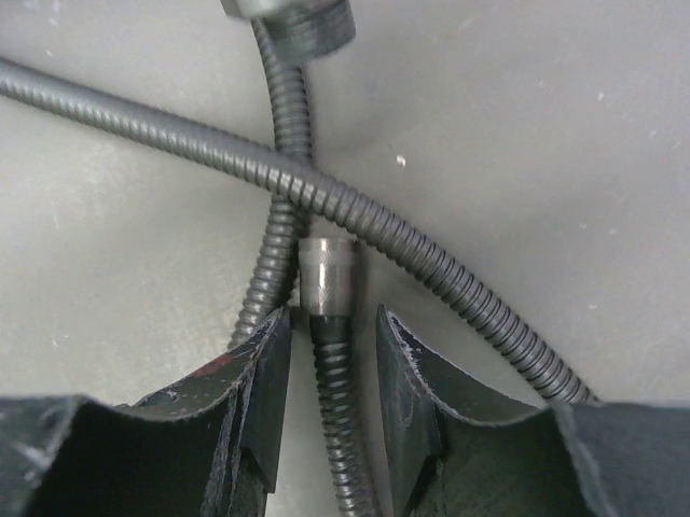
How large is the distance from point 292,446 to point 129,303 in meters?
0.081

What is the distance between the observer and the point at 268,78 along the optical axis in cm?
15.4

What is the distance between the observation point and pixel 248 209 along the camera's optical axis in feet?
0.524

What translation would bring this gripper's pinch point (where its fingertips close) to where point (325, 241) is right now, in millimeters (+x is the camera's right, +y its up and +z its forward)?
(-3, 27, -7)

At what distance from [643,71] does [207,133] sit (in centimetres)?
16.1

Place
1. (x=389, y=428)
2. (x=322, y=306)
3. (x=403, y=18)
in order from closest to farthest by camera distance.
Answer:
(x=389, y=428) < (x=322, y=306) < (x=403, y=18)

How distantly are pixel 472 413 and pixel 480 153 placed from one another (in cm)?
11.4

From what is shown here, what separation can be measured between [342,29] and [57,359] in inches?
6.14

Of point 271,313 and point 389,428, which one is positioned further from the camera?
point 271,313

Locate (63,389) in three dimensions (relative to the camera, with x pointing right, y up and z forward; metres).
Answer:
(-0.107, -0.048, 0.158)

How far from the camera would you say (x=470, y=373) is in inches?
5.89

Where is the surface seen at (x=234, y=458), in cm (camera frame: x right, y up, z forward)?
(-1.7, -3.1, 6.6)

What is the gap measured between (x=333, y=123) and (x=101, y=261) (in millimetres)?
104

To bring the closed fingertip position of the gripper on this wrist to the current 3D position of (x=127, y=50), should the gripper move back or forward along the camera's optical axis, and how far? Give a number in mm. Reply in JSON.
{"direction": "forward", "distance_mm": 20}

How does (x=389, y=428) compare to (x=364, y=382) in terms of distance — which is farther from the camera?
(x=364, y=382)

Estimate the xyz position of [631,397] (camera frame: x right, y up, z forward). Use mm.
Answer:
(100, -48, 146)

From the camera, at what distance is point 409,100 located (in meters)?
0.160

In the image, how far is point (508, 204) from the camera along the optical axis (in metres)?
0.154

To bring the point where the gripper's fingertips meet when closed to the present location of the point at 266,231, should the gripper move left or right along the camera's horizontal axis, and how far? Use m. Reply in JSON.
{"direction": "left", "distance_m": 0.024}

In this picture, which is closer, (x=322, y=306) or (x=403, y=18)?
(x=322, y=306)

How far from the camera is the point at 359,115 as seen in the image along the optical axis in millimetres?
160

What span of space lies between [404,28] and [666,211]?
0.389 feet

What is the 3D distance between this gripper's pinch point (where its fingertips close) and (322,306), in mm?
10

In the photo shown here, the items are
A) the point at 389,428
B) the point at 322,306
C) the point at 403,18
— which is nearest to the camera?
the point at 389,428

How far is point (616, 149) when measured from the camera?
0.154 meters

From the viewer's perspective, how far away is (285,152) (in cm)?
15.0

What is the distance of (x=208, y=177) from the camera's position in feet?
0.531
